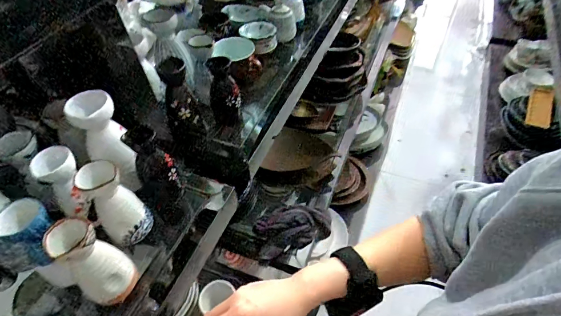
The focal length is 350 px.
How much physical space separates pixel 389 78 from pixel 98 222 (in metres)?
1.818

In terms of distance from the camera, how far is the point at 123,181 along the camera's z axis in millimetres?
523

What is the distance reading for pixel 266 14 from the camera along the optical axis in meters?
0.874

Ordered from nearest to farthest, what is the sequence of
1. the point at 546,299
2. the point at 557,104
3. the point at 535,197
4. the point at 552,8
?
the point at 546,299
the point at 535,197
the point at 557,104
the point at 552,8

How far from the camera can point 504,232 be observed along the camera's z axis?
10.13 inches

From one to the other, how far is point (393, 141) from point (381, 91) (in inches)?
12.19

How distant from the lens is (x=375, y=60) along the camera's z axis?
1851 mm

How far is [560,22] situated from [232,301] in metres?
2.462

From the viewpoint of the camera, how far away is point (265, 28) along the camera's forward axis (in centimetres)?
80.6

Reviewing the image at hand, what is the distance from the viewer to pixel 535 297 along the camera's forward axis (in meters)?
0.192

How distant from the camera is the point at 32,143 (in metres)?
0.478

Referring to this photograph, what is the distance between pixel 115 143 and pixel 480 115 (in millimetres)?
2592

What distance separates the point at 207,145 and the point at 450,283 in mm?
476

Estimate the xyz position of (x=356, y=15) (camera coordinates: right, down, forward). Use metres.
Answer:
(0.320, -0.603, 1.472)

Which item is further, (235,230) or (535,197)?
(235,230)

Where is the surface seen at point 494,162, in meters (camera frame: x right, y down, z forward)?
(1.051, 0.021, 1.709)

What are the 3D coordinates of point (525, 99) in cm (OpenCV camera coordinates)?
(129.7, -31.0, 184.4)

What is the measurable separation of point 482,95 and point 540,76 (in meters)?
0.364

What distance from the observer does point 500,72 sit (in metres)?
2.289

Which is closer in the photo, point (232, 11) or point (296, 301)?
point (296, 301)

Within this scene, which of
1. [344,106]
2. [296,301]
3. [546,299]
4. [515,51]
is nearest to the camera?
[546,299]

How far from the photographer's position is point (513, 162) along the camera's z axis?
1696 mm

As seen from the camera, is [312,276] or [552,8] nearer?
[312,276]
